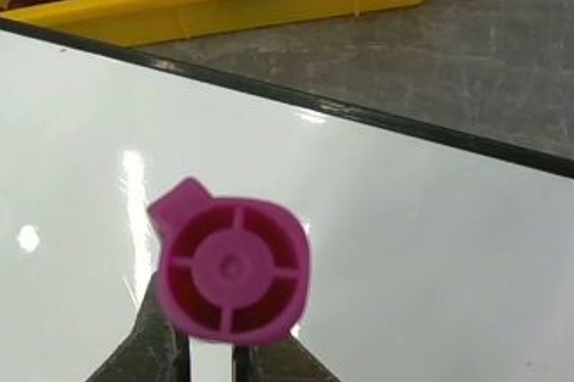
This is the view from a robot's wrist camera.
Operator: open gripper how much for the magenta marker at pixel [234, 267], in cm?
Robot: around 1.7cm
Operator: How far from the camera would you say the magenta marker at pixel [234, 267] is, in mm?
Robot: around 81mm
